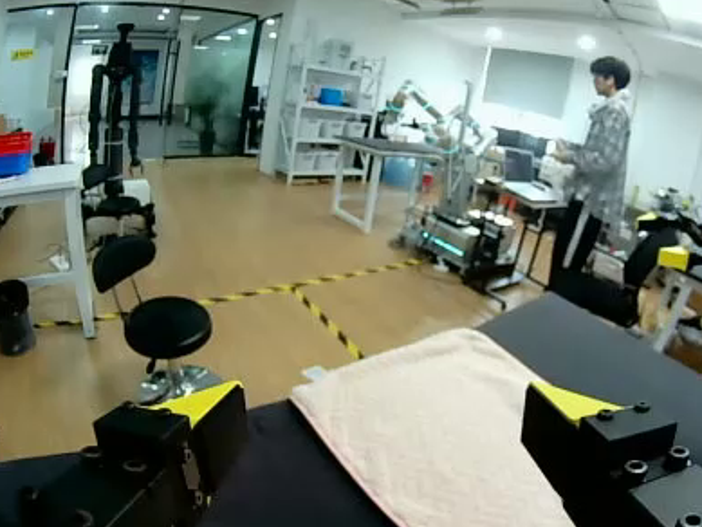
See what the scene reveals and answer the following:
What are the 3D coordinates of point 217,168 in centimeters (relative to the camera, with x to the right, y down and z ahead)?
(-147.4, -101.7, 392.6)

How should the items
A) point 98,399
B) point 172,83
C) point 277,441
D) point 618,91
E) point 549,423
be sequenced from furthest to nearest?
point 172,83 > point 618,91 > point 98,399 > point 277,441 > point 549,423

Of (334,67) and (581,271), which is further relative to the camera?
(334,67)

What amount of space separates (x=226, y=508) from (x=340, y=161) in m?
2.989

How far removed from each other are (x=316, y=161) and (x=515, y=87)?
256.8 cm

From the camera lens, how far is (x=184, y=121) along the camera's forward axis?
3901 mm

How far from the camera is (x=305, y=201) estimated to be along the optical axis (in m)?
3.411

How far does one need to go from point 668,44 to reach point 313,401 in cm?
322.2

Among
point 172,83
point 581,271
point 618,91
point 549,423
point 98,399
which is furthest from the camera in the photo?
point 172,83

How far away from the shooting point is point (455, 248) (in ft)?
8.165

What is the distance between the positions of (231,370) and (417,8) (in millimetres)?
3611

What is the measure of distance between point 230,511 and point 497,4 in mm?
3670

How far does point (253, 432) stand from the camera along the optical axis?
37.6cm

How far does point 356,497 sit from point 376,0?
4.074 meters

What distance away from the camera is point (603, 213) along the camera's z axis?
170.8 centimetres

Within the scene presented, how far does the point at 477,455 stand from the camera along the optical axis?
1.236 feet

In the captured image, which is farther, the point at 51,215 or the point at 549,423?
the point at 51,215

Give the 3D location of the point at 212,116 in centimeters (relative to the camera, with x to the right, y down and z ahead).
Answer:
(-164.1, -167.9, 400.9)

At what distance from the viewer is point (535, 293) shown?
2.423 m

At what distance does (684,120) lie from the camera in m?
2.284

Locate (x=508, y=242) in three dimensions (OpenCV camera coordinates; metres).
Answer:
(1.140, -0.144, 2.621)

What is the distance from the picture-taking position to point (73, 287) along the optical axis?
1578mm

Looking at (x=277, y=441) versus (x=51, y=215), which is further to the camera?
(x=51, y=215)
